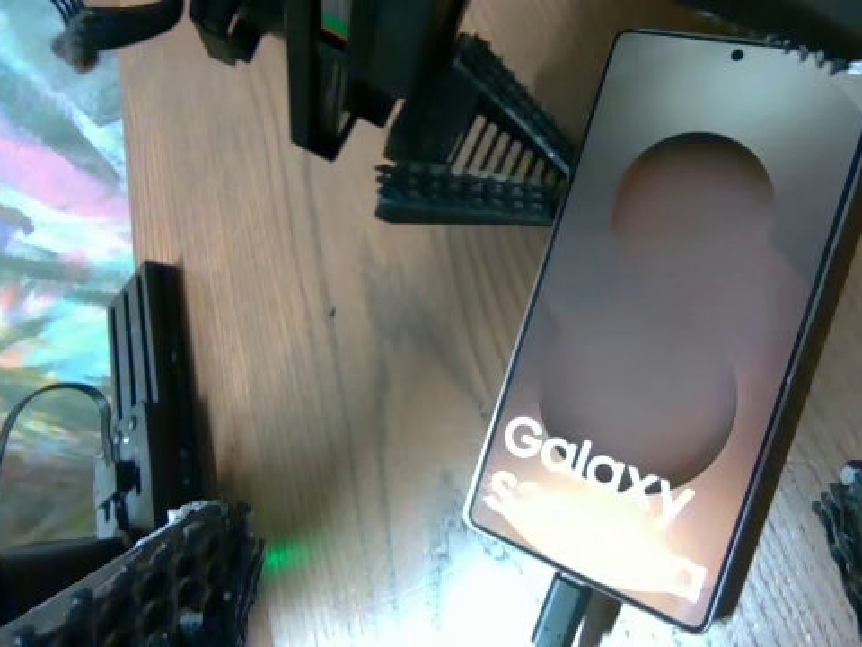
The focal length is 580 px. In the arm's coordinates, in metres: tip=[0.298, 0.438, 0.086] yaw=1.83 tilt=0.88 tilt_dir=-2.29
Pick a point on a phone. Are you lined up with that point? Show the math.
Phone: pixel (633, 448)
Going straight down, the gripper lands at: (683, 514)
Error right in the image ~ -0.014 m
Error up in the image ~ 0.019 m
Image right, in the arm's axes = (cos(yaw), sin(yaw)) = (cos(1.83), sin(1.83)) = (-0.256, 0.967)
Image up, in the arm's axes = (-sin(yaw), cos(yaw)) = (-0.967, -0.256)
Move = error right * image right + error up * image up = -0.014 * (-0.256, 0.967) + 0.019 * (-0.967, -0.256) = (-0.015, -0.018) m
Goal = tip + move = (0.298, 0.438) + (-0.015, -0.018) = (0.283, 0.420) m
Length of the move = sqrt((-0.015)**2 + (-0.018)**2) = 0.023 m
Lined up (within 0.02 m)? 0.023 >= 0.02, so no
